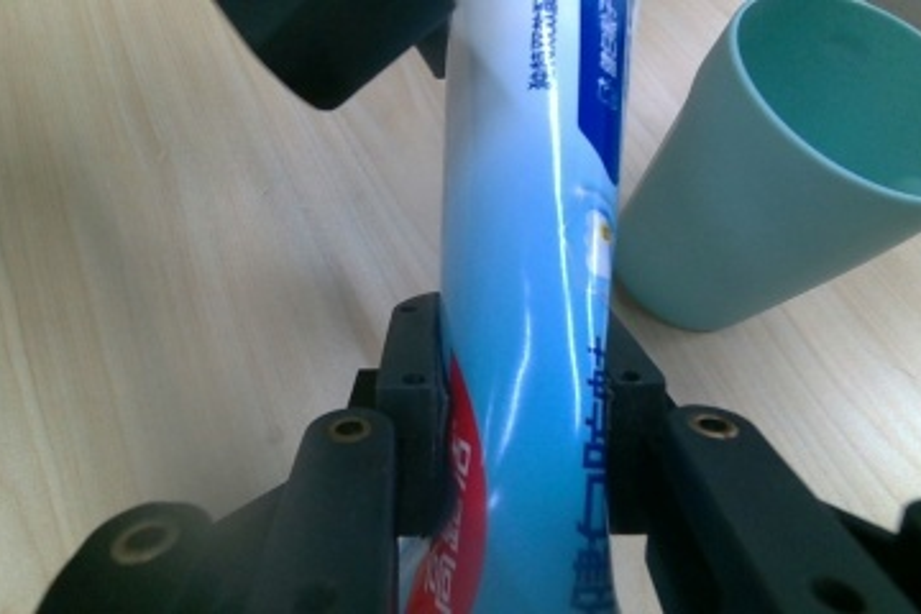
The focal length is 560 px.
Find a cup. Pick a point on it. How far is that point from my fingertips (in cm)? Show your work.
Where the fingertips would meet: pixel (490, 339), depth ≈ 11.2 cm
Cup: pixel (802, 167), depth ≈ 14.7 cm
Forward = object depth − fingertip depth = 14.7 − 11.2 = 3.5 cm
Right of the fingertips ≈ 8.5 cm
Down from the fingertips ≈ -4.3 cm
Total distance = √(forward² + right² + down²) = √(3.5² + 8.5² + (-4.3)²) = 10.1 cm
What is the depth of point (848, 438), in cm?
22.4
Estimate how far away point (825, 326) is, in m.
0.25
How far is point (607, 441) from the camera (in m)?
0.07
